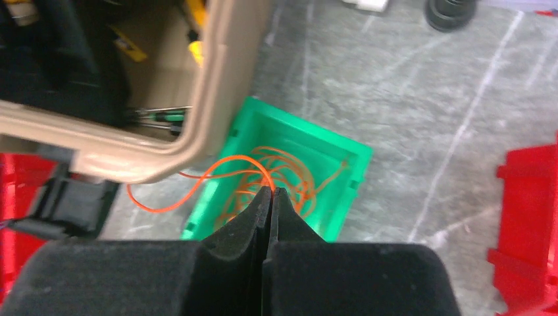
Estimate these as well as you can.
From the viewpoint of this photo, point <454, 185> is 31 cm away.
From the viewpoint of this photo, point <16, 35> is 27 cm away.
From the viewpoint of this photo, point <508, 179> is 30 cm away.
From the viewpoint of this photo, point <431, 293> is 3 cm away.
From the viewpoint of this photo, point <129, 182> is 16 cm away.
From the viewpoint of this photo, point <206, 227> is 27 cm away.
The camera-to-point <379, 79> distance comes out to 33 cm.
